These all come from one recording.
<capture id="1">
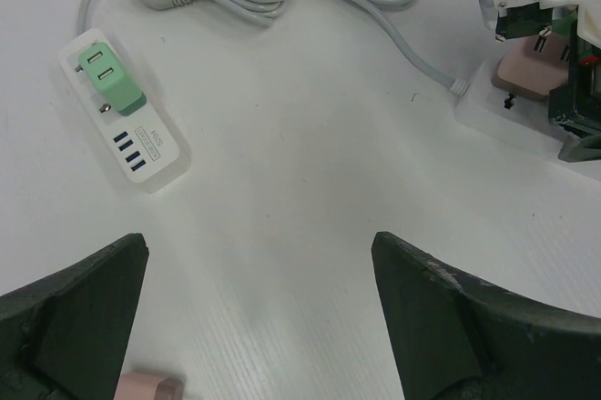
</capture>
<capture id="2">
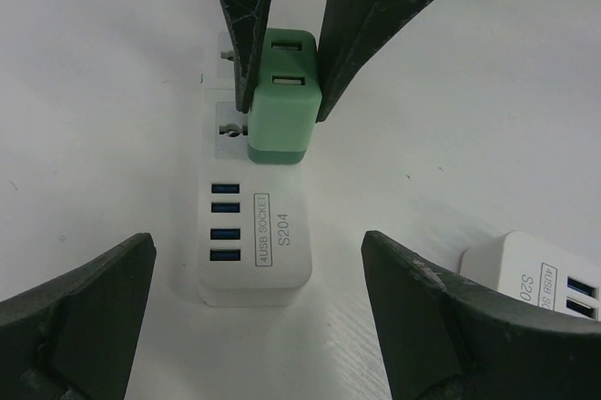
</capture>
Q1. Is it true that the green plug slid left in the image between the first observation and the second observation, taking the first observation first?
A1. no

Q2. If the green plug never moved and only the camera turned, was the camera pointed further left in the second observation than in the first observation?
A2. yes

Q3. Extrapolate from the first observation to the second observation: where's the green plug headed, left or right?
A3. right

